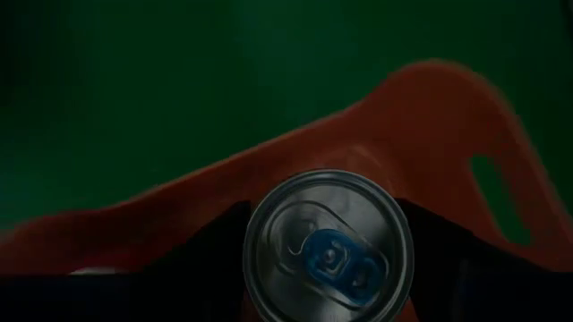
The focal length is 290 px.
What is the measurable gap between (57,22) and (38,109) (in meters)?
0.079

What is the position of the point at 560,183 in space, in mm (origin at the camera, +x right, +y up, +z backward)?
(254, -19, -267)

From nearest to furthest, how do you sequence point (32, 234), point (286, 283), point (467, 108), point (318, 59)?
1. point (286, 283)
2. point (32, 234)
3. point (467, 108)
4. point (318, 59)

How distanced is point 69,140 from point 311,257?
0.252m

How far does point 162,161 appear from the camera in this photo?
0.246 m

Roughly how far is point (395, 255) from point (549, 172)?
0.913ft

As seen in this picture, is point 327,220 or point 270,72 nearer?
point 327,220

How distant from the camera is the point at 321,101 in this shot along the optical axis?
0.261 meters

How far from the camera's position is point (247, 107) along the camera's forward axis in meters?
0.256

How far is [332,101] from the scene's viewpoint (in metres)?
0.261

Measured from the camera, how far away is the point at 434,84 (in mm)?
170

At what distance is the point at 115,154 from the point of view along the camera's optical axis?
244 millimetres

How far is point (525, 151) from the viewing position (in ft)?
0.504

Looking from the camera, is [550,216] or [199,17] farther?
[199,17]

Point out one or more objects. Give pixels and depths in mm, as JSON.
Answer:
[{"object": "soda can", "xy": [330, 246], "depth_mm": 86}]

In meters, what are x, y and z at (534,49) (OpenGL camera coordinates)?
(0.239, 0.111, -0.278)

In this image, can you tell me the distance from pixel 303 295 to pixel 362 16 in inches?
10.45

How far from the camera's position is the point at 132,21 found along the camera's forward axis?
0.256 metres
